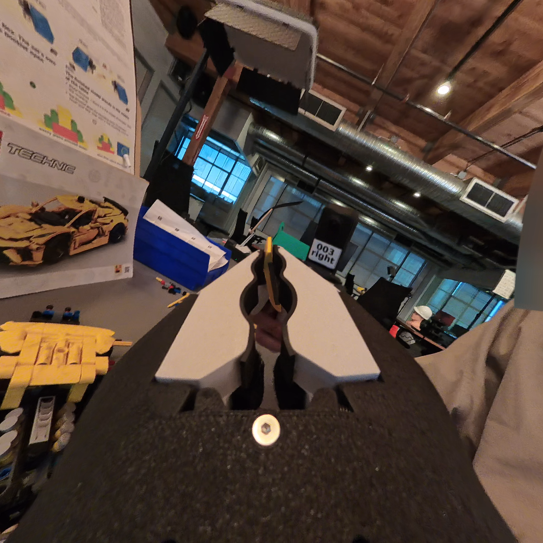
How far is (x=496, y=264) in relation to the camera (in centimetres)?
477.4

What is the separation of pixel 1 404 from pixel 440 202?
4524 millimetres

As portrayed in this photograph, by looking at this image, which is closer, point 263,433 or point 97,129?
point 263,433

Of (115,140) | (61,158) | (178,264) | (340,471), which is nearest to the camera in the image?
(340,471)

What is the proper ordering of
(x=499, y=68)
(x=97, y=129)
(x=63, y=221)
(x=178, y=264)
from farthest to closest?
(x=499, y=68)
(x=178, y=264)
(x=97, y=129)
(x=63, y=221)

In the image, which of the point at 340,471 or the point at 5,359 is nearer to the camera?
the point at 340,471

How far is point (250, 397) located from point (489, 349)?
33.2cm

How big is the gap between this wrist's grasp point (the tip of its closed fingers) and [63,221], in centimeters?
32.2

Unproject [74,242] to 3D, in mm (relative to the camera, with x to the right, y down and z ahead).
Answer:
(-287, -42, 332)

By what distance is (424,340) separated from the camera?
10.042ft

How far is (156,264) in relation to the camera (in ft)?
1.80

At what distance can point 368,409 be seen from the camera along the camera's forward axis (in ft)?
0.19

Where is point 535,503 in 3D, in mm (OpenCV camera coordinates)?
(235, 207, 203)

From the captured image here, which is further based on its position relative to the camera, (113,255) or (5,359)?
(113,255)

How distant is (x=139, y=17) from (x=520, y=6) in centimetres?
467.0

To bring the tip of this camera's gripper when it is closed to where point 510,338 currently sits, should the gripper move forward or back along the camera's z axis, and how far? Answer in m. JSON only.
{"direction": "forward", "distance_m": 0.142}

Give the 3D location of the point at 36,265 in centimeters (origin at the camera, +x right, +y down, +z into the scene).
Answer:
(-29.7, -0.8, 28.7)

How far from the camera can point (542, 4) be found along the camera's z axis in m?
1.78

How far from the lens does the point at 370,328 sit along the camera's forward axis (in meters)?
0.08

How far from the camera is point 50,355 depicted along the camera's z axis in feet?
0.51

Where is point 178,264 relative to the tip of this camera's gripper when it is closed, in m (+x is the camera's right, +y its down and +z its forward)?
(-0.220, -0.002, 0.389)

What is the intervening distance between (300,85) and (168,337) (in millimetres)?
898

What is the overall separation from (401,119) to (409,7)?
144.6 centimetres

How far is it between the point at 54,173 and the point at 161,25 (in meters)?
5.63

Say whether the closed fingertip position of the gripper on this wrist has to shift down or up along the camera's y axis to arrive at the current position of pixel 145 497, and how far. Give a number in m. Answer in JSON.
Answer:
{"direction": "down", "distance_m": 0.055}

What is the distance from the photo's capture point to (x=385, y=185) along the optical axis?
4.94 metres

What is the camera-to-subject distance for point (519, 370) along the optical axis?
0.870ft
